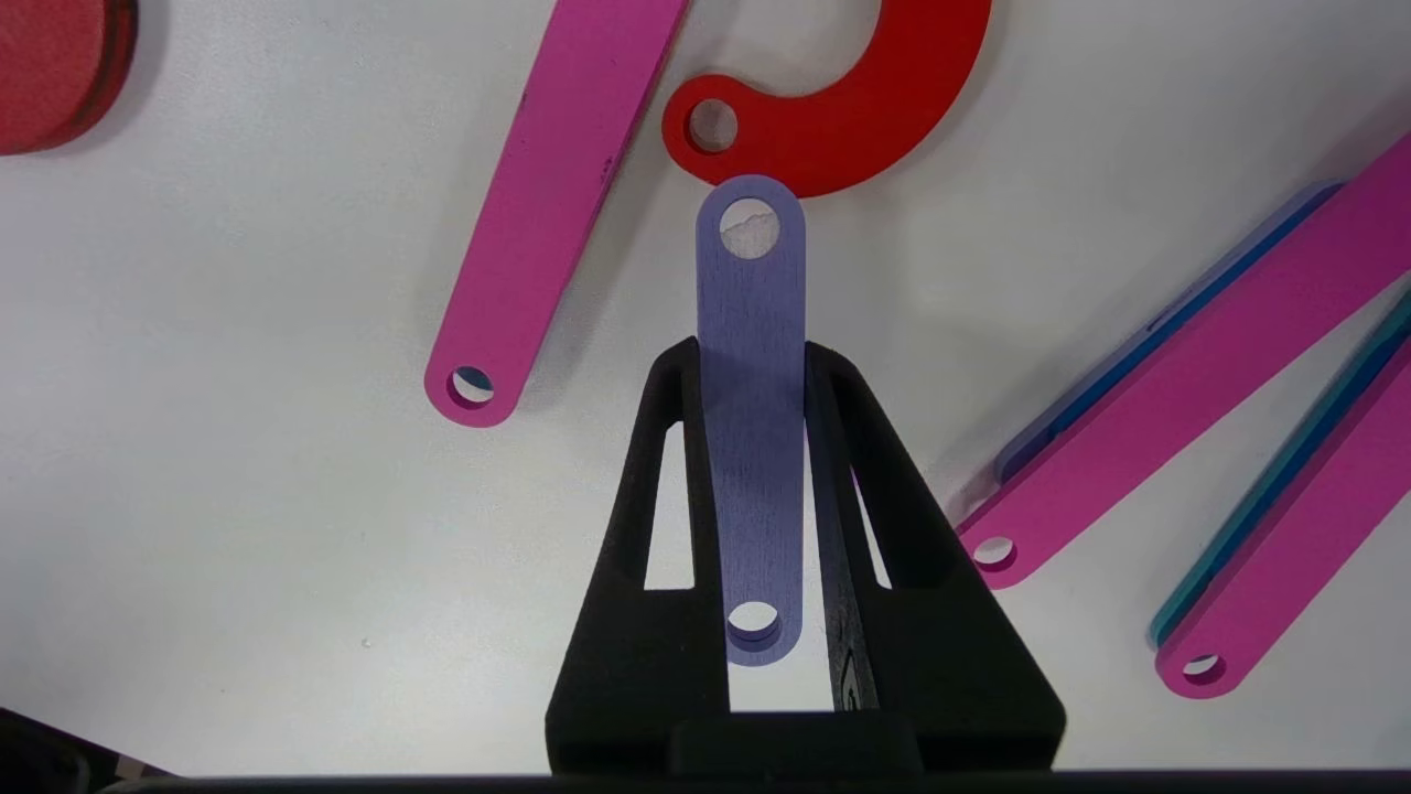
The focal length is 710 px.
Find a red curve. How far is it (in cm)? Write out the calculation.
Pixel: (838, 132)
Edge pixels: (682, 168), (982, 46)
Apparent span = √((982 − 682)² + (168 − 46)²) = 324 px
Actual span ≈ 5.8 cm
Depth = focal length × actual span / apparent span = 710 × 5.8 / 324 = 12.7 cm
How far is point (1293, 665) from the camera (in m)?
0.182
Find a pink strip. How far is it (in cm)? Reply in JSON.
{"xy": [551, 210], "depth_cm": 13.4}
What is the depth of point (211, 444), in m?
0.167
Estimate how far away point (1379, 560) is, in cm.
16.9
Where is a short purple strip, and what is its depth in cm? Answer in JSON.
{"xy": [750, 288], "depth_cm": 11.3}
